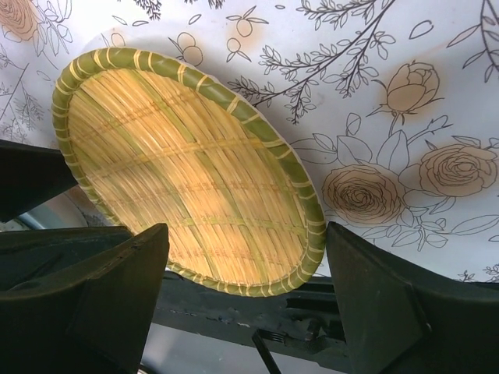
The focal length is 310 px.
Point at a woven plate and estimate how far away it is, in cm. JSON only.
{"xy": [161, 146], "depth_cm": 17.4}
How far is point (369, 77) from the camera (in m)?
0.112
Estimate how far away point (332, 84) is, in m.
0.120
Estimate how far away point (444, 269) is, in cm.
15.6
